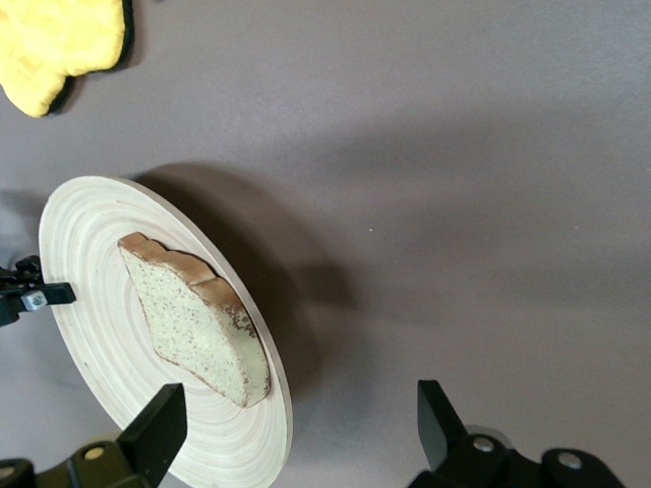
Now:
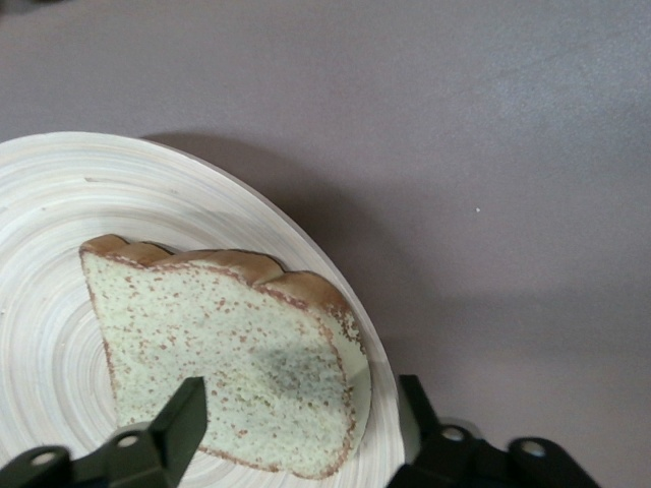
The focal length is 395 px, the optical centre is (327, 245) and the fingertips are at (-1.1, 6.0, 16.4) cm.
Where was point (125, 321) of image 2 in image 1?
[145, 289]
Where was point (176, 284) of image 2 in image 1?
[160, 274]
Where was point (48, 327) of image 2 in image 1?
[120, 281]
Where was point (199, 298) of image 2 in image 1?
[170, 285]
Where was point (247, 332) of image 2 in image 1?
[193, 311]
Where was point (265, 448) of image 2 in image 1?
[217, 381]
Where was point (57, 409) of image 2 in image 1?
[131, 330]
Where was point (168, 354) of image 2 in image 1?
[167, 313]
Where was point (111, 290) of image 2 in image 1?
[135, 270]
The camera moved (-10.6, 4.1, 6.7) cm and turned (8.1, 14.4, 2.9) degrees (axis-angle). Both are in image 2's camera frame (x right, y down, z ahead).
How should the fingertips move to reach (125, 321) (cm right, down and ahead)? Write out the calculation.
In image 1: (145, 289)
Lens distortion: small
With the camera's turn undone = (145, 289) rotated by (-8.1, -14.4, -2.9) degrees = (2, 374)
Shift in x = 2 - 125 = -123 px
Pixels from centre = 2 - 327 = -325 px
Depth = (focal length × move right - pixels from centre × move ahead) / shift = (395 × (-10.6) - (-325) × 6.7) / (-123) = (-4187 - (-2177.5)) / (-123) = -2009.5 / (-123) = 16.3 cm
Right of the camera = (x - centre x) × depth / focal length = (125 - 327) × 16.3 / 395 = -8.3 cm
Down from the camera = (y - centre y) × depth / focal length = (321 - 245) × 16.3 / 395 = 3.1 cm
From the fingertips = (right, down, depth) - fingertips = (-8.3, 3.1, 16.3) - (-1.1, 6.0, 16.4) = (-7.2, -2.9, -0.1) cm
Between the fingers? no
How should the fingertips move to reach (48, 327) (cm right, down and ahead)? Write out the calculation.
In image 1: (120, 281)
Lens distortion: small
With the camera's turn undone = (120, 281) rotated by (-8.1, -14.4, -2.9) degrees = (-34, 367)
Shift in x = -34 - 48 = -82 px
Pixels from centre = -34 - 327 = -361 px
Depth = (focal length × move right - pixels from centre × move ahead) / shift = (395 × (-10.6) - (-361) × 6.7) / (-82) = (-4187 - (-2418.7)) / (-82) = -1768.3 / (-82) = 21.6 cm
Right of the camera ≈ -15.5 cm
Down from the camera ≈ 4.6 cm
From the fingertips = (right, down, depth) - fingertips = (-15.5, 4.6, 21.6) - (-1.1, 6.0, 16.4) = (-14.4, -1.4, 5.2) cm
Between the fingers? no
